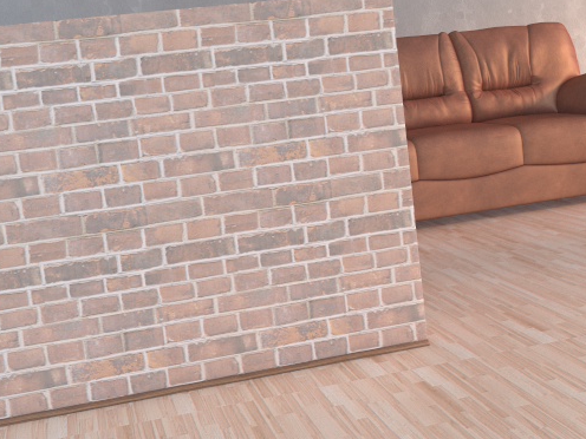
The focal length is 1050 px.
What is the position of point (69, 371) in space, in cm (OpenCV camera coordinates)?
(-60, 41, 291)

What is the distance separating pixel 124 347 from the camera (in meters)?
2.94

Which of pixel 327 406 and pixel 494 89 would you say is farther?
pixel 494 89

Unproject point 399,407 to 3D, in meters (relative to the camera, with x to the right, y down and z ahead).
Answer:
(0.27, 0.47, 2.62)

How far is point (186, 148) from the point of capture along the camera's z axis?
2.91 metres

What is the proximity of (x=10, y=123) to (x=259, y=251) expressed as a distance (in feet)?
2.48

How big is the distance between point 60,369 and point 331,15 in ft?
4.03

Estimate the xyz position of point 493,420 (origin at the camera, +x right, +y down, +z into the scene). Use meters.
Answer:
(0.47, 0.47, 2.44)

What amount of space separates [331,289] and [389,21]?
31.2 inches

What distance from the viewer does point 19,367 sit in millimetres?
2883

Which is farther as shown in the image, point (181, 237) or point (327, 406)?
point (181, 237)

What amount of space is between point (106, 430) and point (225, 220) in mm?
643

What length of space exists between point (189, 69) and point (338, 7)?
18.0 inches

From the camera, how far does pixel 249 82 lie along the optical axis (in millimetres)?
2921

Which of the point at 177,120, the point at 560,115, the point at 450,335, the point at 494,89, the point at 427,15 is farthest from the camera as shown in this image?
the point at 427,15

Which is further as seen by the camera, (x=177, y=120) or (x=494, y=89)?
(x=494, y=89)

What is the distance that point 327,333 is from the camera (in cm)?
306

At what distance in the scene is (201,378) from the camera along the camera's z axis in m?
2.99

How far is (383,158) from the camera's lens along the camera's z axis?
3.03 m

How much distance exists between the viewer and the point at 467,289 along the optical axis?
3.77m

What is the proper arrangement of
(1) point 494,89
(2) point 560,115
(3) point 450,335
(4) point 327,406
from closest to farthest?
(4) point 327,406, (3) point 450,335, (2) point 560,115, (1) point 494,89

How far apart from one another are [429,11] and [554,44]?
1113 mm

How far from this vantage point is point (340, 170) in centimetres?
301
